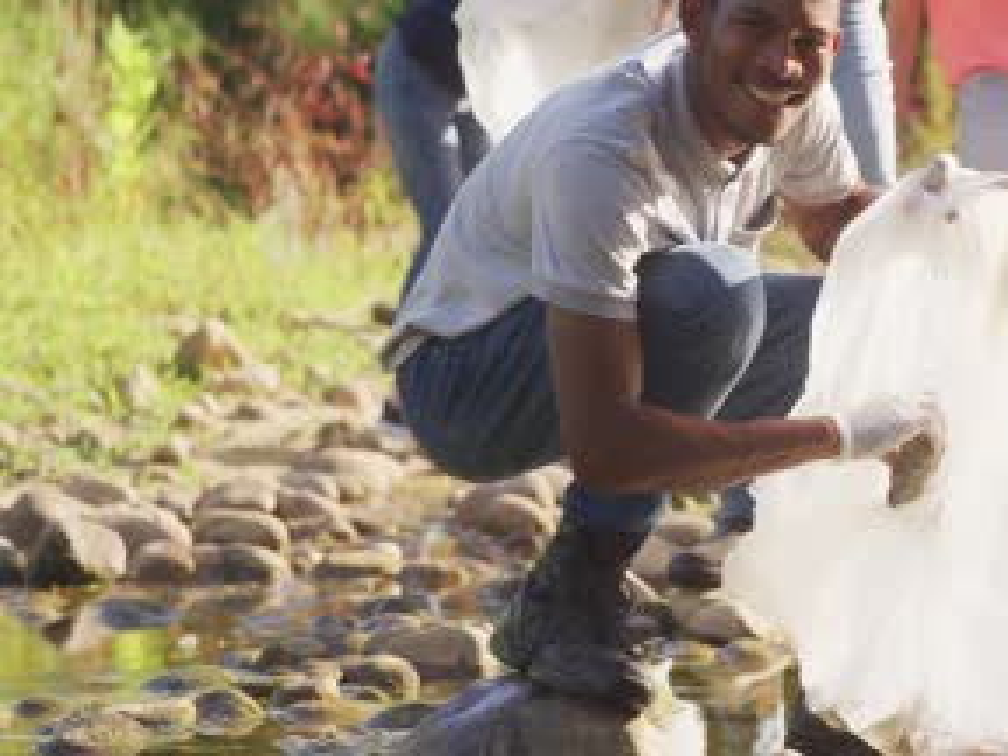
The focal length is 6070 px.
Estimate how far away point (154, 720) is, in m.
7.602
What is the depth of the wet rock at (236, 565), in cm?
1010.8
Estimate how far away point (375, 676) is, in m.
8.068
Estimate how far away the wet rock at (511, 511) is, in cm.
1099.5
